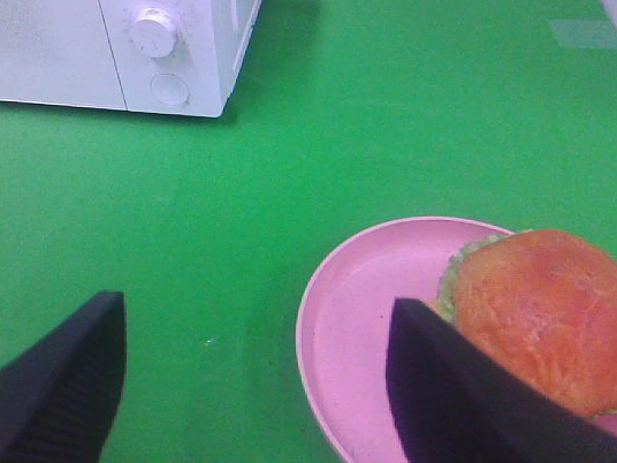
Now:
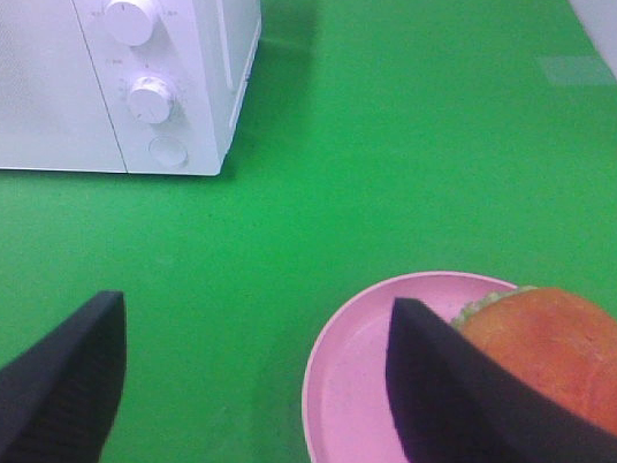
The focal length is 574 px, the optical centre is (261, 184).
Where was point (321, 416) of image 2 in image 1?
[314, 347]
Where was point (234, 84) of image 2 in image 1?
[239, 27]
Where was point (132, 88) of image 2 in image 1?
[136, 18]
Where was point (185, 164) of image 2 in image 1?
[187, 104]
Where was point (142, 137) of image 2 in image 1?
[144, 73]
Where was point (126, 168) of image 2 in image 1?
[125, 105]
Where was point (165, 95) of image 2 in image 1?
[169, 27]
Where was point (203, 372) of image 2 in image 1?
[197, 305]
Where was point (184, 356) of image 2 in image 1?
[179, 289]
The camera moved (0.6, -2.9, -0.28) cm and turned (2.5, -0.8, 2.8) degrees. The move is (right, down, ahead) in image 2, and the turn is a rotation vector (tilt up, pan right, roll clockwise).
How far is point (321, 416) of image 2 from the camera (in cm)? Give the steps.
Same point in image 1: (314, 347)
Lens distortion: small
With the camera's turn undone = (314, 347) rotated by (-2.5, 0.8, -2.8) degrees = (331, 372)
Shift in y = 372 - 416 = -44 px
Pixels from centre = 372 - 184 = 188 px
Depth = (focal length * move down - pixels from centre * move ahead) / shift = (574 * (-2.9) - 188 * (-0.28)) / (-44) = (-1664.6 - (-52.64)) / (-44) = -1611.96 / (-44) = 36.6 cm
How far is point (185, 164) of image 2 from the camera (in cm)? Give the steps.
Same point in image 1: (187, 104)
Lens distortion: small
With the camera's turn undone = (187, 104) rotated by (-2.5, 0.8, -2.8) degrees = (192, 133)
Shift in y = 133 - 164 = -31 px
Pixels from centre = 133 - 184 = -51 px
Depth = (focal length * move down - pixels from centre * move ahead) / shift = (574 * (-2.9) - (-51) * (-0.28)) / (-31) = (-1664.6 - 14.28) / (-31) = -1678.88 / (-31) = 54.2 cm
